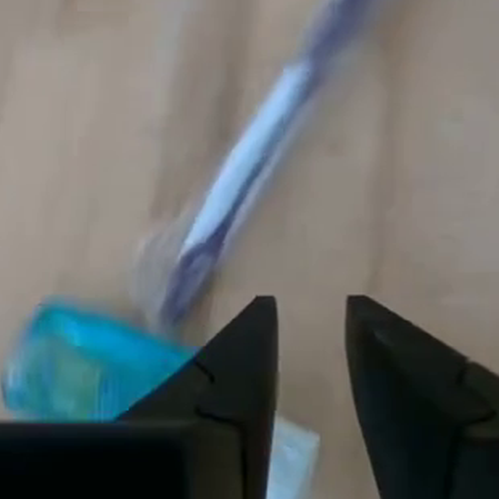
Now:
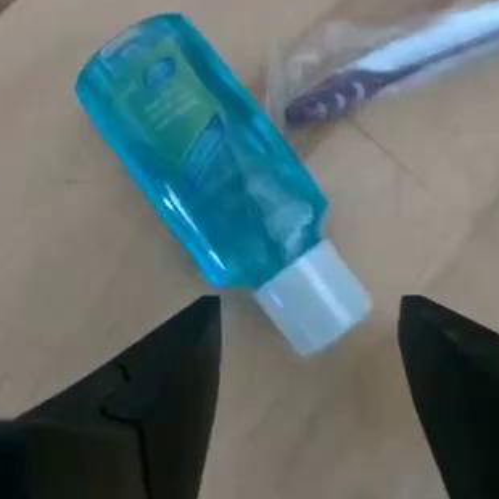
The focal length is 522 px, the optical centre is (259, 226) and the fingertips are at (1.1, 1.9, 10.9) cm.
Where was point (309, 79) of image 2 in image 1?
[165, 279]
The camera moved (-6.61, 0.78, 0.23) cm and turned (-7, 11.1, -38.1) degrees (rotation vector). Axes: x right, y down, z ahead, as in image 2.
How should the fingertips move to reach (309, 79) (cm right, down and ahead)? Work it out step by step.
In image 1: (165, 279)
Lens distortion: small
Corrected for the turn = (165, 279) rotated by (7, -11.1, 38.1) degrees = (70, 113)
Shift in x = 70 − 309 = -239 px
Pixels from centre = 70 − 259 = -189 px
Depth = (focal length × move right − pixels from centre × move ahead) / shift = (522 × (-6.61) − (-189) × 0.23) / (-239) = (-3450.42 − (-43.47)) / (-239) = -3406.95 / (-239) = 14.3 cm
Right of the camera = (x − centre x) × depth / focal length = (309 − 259) × 14.3 / 522 = 1.4 cm
Down from the camera = (y − centre y) × depth / focal length = (79 − 226) × 14.3 / 522 = -4.0 cm
Offset = (right, down, depth) − fingertips = (1.4, -4.0, 14.3) − (1.1, 1.9, 10.9) = (0.3, -5.9, 3.4) cm
Between the fingers? no
